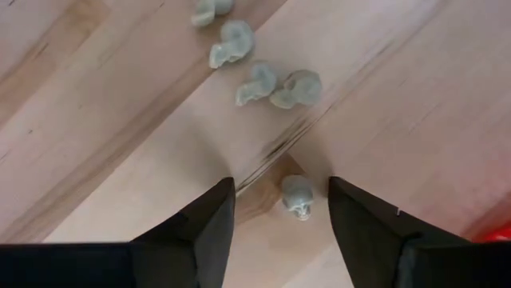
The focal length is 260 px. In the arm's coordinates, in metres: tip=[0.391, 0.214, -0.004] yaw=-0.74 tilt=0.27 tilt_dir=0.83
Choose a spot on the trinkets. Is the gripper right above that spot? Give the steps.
Trinkets: pixel (297, 196)
Going straight down, the gripper lands at: (285, 187)
Error right in the picture ≈ 0.004 m
Error up in the picture ≈ -0.002 m
Picture right, in the arm's axes = (cos(yaw), sin(yaw)) = (cos(-0.74), sin(-0.74)) = (0.738, -0.674)
Picture up, in the arm's axes = (-sin(yaw), cos(yaw)) = (0.674, 0.738)
Move = error right × picture right + error up × picture up = 0.004 × (0.738, -0.674) + (-0.002) × (0.674, 0.738) = (0.002, -0.004) m
Target = tip + move = (0.391, 0.214) + (0.002, -0.004) = (0.393, 0.210) m
Length of the move = √(0.002² + (-0.004)²) = 0.004 m
Lined up (within 0.02 m)? 0.004 < 0.02, so yes
